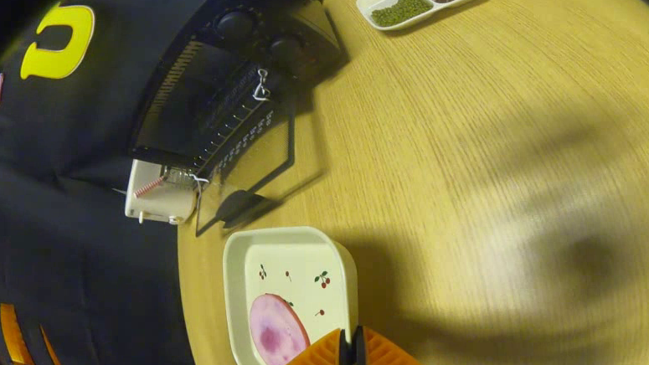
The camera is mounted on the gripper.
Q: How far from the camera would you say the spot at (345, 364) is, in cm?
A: The camera is 9.1 centimetres from the spot at (345, 364).
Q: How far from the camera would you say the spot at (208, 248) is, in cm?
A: I'd say 44.2 centimetres.
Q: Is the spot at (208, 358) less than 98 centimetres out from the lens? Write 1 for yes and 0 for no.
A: 1
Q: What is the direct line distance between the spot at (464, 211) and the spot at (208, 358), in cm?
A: approx 56.3 centimetres
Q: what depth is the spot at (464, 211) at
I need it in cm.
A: It's about 16.0 centimetres away.
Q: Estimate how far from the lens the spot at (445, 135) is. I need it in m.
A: 0.185 metres.
